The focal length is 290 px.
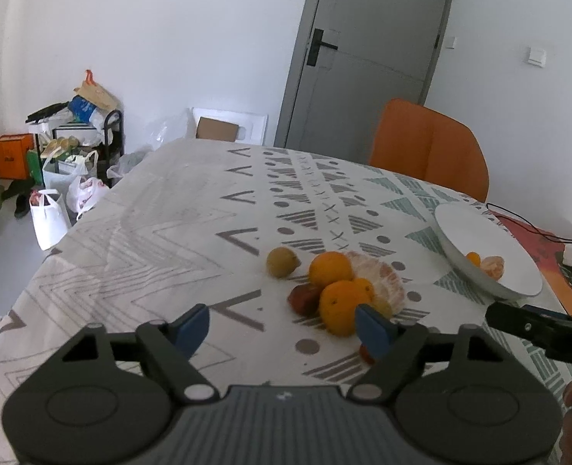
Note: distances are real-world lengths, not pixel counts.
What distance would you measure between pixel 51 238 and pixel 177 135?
87.6 centimetres

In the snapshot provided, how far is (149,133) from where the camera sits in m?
1.47

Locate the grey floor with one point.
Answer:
(2, 253)

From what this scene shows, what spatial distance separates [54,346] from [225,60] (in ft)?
5.47

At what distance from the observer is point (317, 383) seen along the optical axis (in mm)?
176

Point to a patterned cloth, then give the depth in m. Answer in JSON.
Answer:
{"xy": [179, 229], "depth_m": 0.276}

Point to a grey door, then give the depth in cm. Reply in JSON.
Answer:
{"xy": [363, 68], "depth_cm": 146.6}

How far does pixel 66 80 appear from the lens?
1.28 metres

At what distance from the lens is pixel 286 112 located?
5.279 ft

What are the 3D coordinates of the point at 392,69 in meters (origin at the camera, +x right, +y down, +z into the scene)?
(0.655, -1.007, 1.467)

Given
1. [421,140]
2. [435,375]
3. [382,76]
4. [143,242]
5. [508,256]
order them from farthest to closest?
[382,76] → [421,140] → [508,256] → [143,242] → [435,375]

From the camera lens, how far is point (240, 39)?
4.421ft

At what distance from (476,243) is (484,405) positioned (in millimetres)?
425

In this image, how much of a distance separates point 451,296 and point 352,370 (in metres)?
0.17

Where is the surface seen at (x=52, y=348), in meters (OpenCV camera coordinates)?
(-0.165, 0.080, 0.139)

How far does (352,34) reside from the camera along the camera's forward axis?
4.412 feet

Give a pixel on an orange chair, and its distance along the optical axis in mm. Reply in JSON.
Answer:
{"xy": [429, 148], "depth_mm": 821}

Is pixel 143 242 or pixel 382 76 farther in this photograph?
pixel 382 76

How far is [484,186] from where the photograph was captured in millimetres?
785

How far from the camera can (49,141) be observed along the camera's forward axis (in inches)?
52.31

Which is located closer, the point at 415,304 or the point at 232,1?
the point at 415,304
